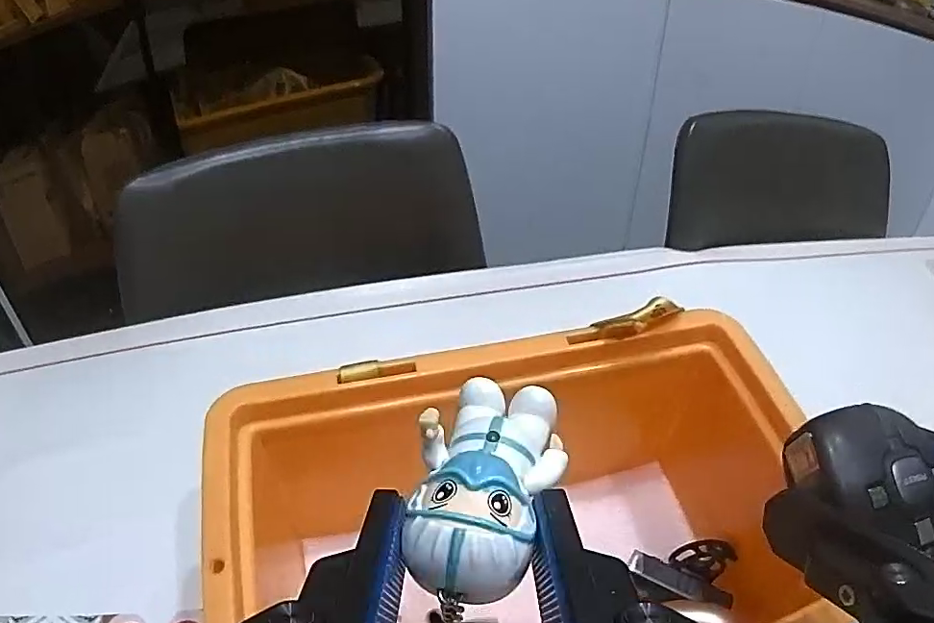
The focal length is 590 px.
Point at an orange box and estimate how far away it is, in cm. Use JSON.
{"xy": [669, 401], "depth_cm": 35.2}
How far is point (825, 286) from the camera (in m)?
0.582
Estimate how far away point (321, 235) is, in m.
0.571
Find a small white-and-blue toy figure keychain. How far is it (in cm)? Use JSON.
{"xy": [466, 535], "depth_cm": 10.2}
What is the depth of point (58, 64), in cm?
95.4
